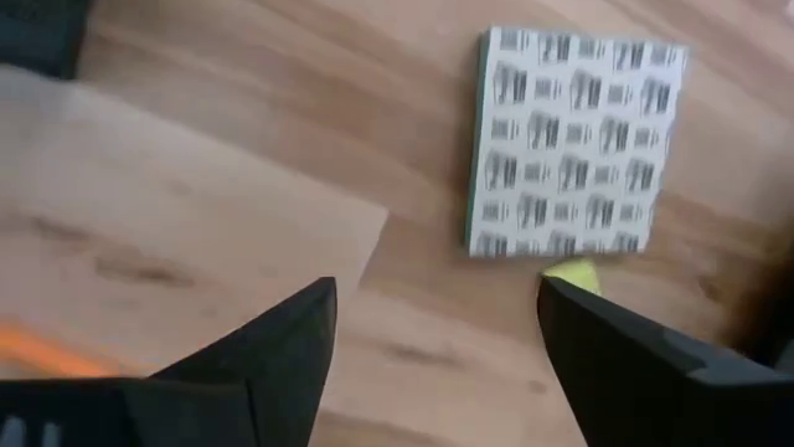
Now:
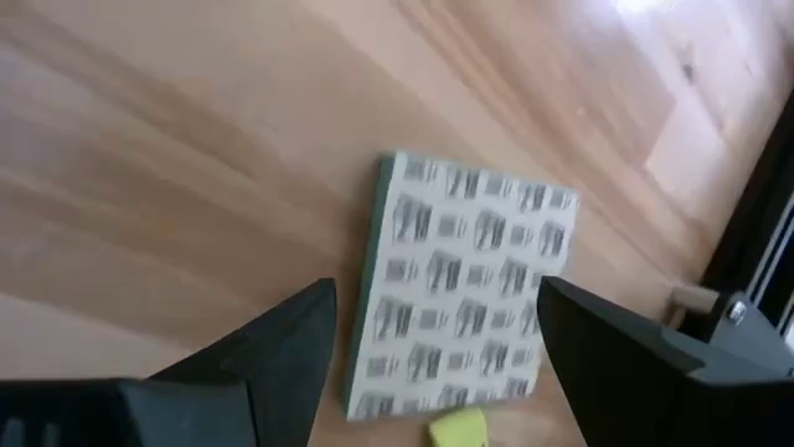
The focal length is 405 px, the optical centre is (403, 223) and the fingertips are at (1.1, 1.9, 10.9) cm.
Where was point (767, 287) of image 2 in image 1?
out of view
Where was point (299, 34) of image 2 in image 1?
out of view
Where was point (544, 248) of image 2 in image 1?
[647, 106]
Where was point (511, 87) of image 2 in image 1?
out of view
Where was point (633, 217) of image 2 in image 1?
[769, 71]
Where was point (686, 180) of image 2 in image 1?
out of view
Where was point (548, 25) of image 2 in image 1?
out of view
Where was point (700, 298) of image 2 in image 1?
out of view
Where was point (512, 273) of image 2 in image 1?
[612, 131]
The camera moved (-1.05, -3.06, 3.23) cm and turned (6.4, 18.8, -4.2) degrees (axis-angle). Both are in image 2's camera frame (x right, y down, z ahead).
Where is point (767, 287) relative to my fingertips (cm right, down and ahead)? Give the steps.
In image 1: out of view, so can't triangulate
Depth by eye ≈ 20.0 cm
Right of the camera ≈ 18.2 cm
Down from the camera ≈ 3.2 cm
Offset = (right, down, depth) - fingertips = (18.2, 3.2, 20.0) - (1.1, 1.9, 10.9) = (17.1, 1.3, 9.1) cm
Between the fingers? no
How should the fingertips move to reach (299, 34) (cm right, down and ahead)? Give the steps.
In image 1: out of view, so can't triangulate
Depth by eye ≈ 9.8 cm
Right of the camera = (x - centre x) × depth / focal length = (299 - 403) × 9.8 / 405 = -2.5 cm
Down from the camera = (y - centre y) × depth / focal length = (34 - 223) × 9.8 / 405 = -4.6 cm
Offset = (right, down, depth) - fingertips = (-2.5, -4.6, 9.8) - (1.1, 1.9, 10.9) = (-3.6, -6.5, -1.1) cm
Between the fingers? no
